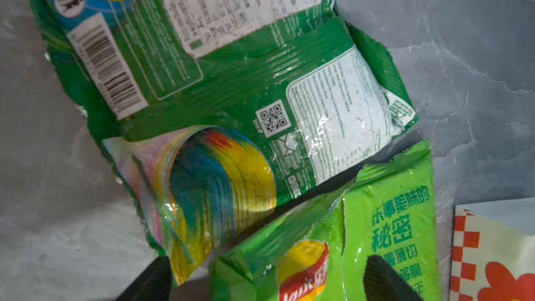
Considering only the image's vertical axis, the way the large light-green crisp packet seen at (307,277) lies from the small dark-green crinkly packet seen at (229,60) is down.
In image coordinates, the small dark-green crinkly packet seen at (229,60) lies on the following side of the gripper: left.
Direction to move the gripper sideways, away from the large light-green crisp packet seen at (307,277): left.
